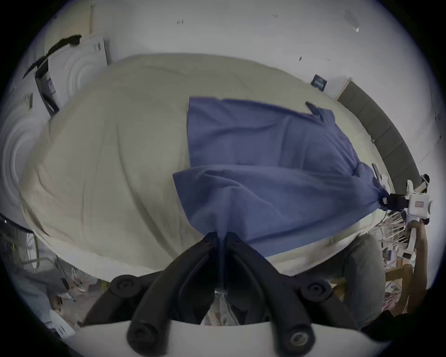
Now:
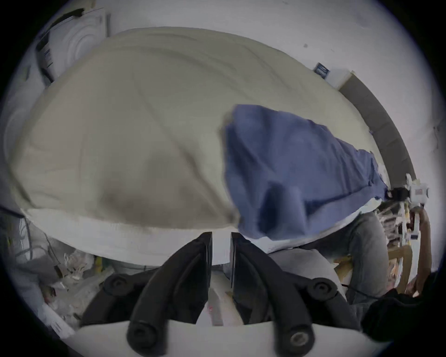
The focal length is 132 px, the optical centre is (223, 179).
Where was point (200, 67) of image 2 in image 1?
[177, 114]
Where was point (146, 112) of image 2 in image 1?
[127, 176]
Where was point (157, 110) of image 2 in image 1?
[135, 175]
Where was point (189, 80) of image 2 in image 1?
[164, 135]
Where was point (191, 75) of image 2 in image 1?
[167, 128]
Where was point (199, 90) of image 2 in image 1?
[172, 148]
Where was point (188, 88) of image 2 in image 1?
[162, 146]
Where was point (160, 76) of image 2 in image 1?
[140, 130]
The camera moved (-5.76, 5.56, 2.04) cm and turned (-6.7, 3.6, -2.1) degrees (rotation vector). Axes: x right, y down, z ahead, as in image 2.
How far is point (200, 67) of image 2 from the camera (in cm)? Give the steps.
Match in image 1: (177, 114)
Lens distortion: too large to triangulate
Depth ≈ 19.3 cm
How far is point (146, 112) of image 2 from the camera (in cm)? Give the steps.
Match in image 1: (127, 176)
Lens distortion: too large to triangulate
Depth ≈ 13.4 cm
